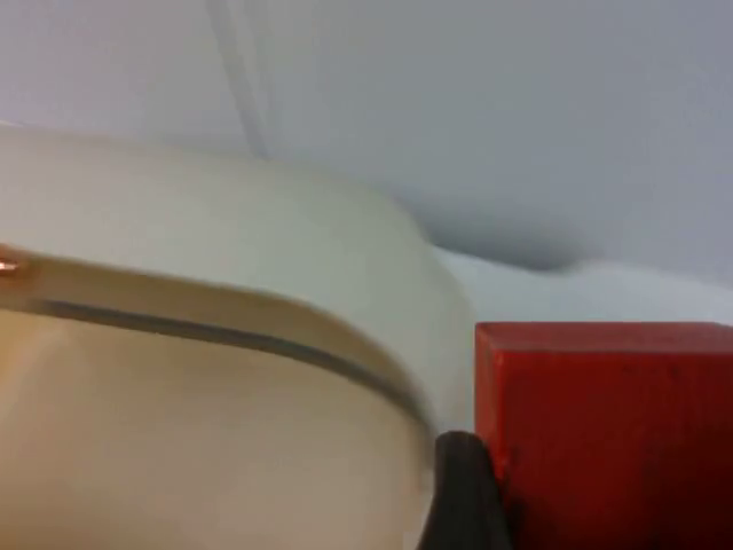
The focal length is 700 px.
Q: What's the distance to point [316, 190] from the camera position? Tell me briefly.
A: The camera is 567 millimeters from point [316, 190].
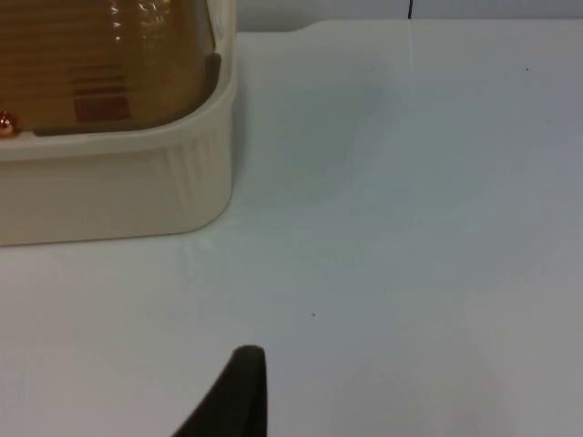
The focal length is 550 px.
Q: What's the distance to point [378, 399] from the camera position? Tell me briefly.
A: The camera is 398 millimeters from point [378, 399].
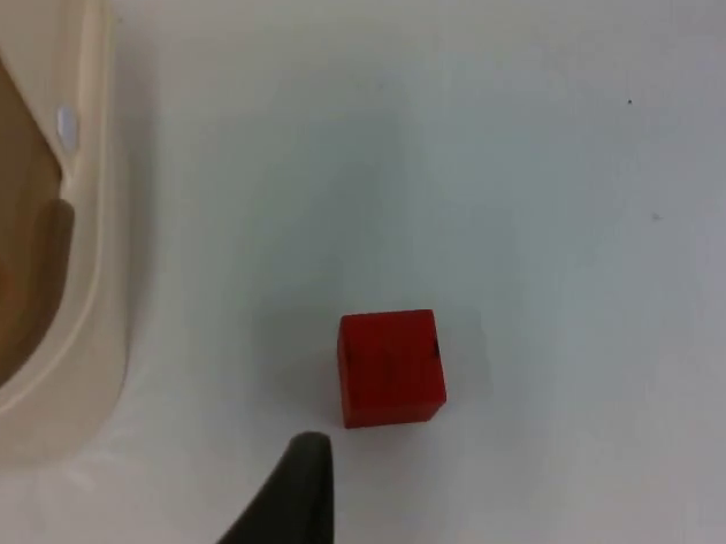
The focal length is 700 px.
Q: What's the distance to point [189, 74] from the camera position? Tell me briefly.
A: The camera is 482 millimeters from point [189, 74].
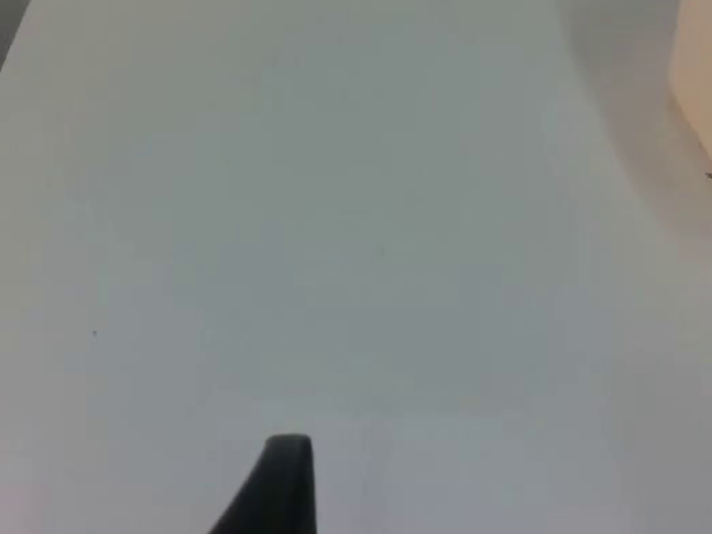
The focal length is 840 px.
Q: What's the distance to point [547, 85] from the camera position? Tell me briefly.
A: The camera is 595 millimeters from point [547, 85].
